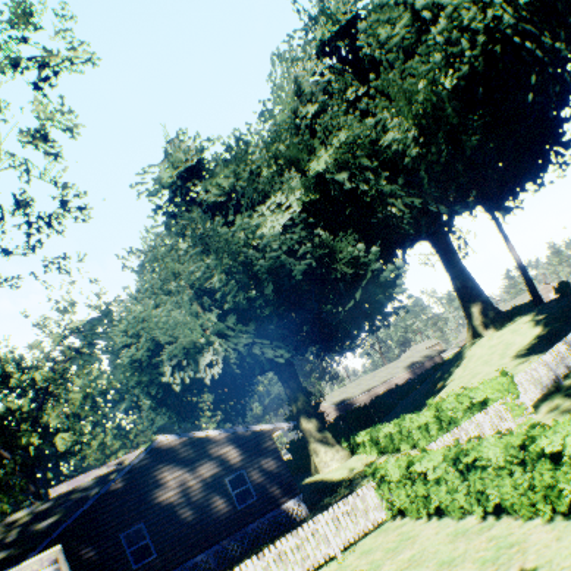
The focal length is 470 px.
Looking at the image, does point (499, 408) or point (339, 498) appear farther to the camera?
point (339, 498)

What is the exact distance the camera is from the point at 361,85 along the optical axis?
36342mm

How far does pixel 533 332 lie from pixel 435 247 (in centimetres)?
1186

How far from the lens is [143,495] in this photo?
21197 millimetres

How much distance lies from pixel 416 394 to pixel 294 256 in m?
24.1

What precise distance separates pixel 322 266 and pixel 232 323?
794 centimetres

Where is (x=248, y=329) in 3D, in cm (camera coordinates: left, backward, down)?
(232, -3131, 305)

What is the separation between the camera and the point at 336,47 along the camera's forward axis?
38039 mm

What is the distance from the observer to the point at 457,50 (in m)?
14.6

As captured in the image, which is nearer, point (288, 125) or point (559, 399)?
point (559, 399)

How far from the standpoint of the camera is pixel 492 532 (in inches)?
379

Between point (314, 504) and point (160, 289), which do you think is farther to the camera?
point (160, 289)

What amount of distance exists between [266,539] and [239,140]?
82.5ft

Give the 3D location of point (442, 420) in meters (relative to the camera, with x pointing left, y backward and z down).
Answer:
(-7.98, -22.54, 6.87)

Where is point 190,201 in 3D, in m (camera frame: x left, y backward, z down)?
(7.15, -37.93, -6.21)

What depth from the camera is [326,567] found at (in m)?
13.2

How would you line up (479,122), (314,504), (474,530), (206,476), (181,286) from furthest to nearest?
1. (479,122)
2. (181,286)
3. (314,504)
4. (206,476)
5. (474,530)

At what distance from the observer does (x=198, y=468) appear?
22324 mm

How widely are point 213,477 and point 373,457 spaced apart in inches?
502

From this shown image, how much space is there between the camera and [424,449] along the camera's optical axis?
13309 mm

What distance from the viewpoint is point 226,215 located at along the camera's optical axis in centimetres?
3573

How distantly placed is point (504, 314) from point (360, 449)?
16607 millimetres

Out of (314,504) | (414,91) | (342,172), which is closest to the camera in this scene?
(314,504)
